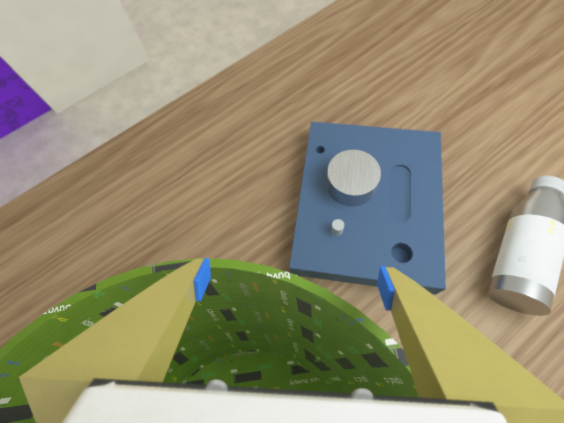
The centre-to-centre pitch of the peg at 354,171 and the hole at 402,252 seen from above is 9.0 cm.
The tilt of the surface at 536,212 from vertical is 58 deg.
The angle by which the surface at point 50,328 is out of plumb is 5 deg.
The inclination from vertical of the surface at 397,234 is 90 deg.
